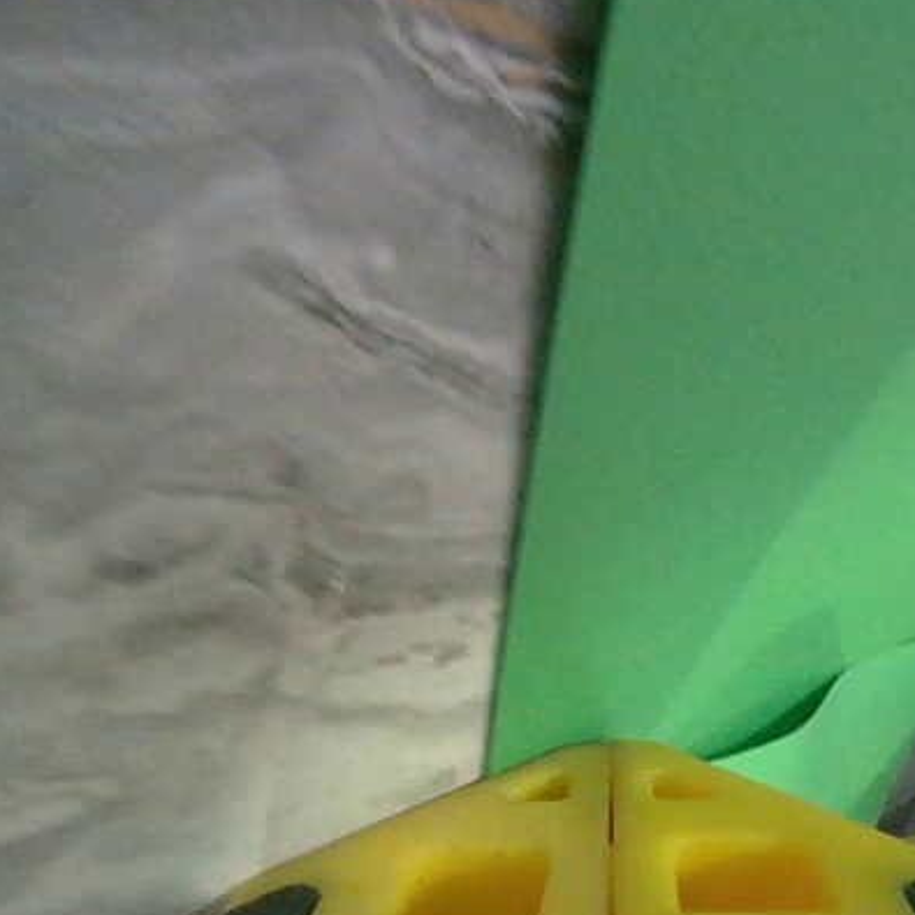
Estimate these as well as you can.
> For this frame, decide whether the end effector is aligned with the green sheet at (855, 89) to within 30 millimeters. Answer yes or no.
no
> The green sheet at (855, 89) — how far ahead of the fingertips along the approach axis?
26 millimeters
